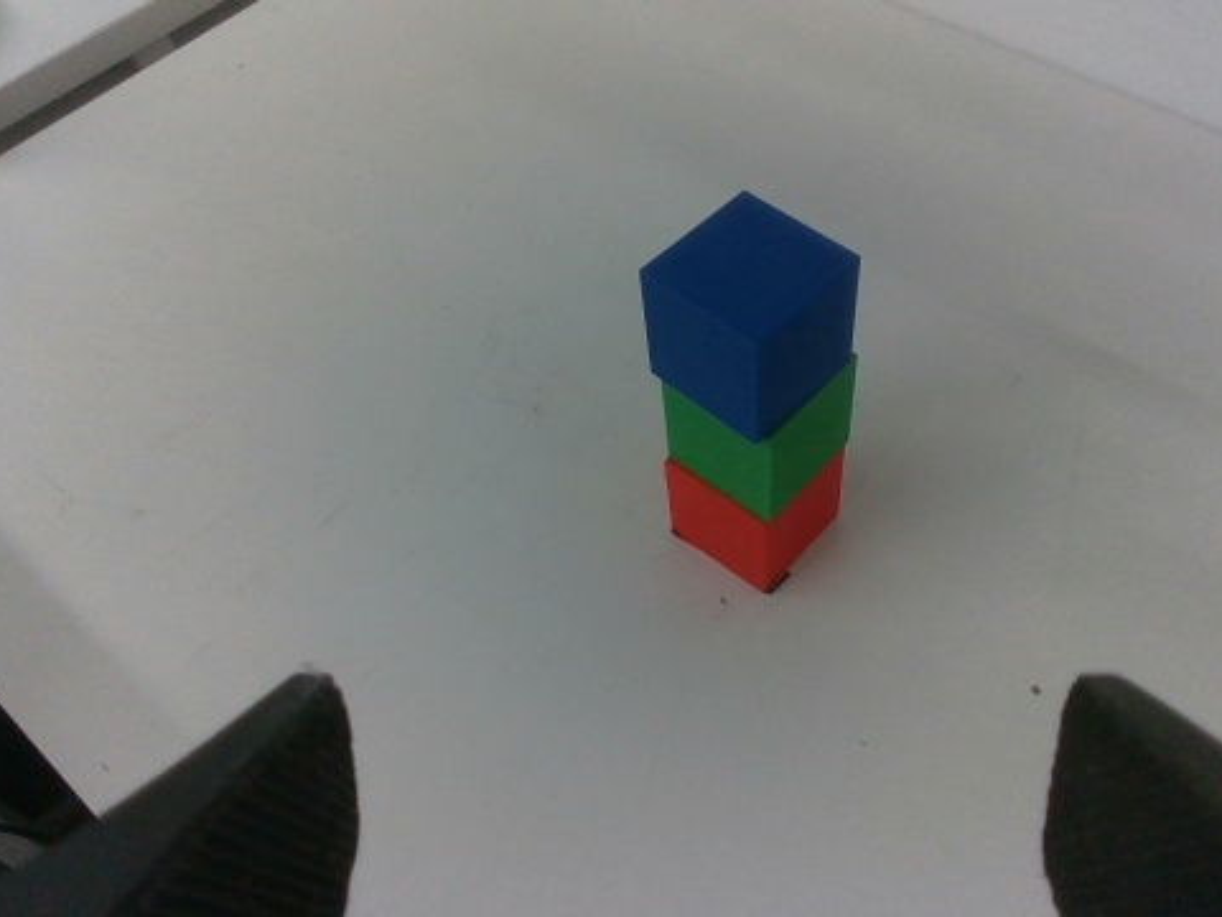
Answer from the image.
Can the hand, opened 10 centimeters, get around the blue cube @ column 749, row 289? yes
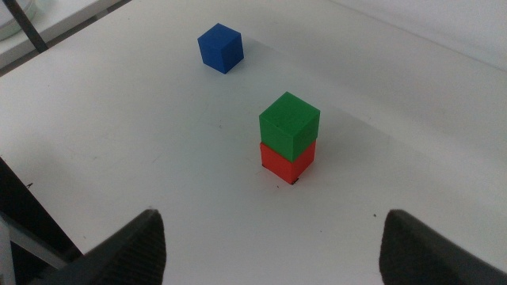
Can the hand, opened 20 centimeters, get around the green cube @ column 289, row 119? yes
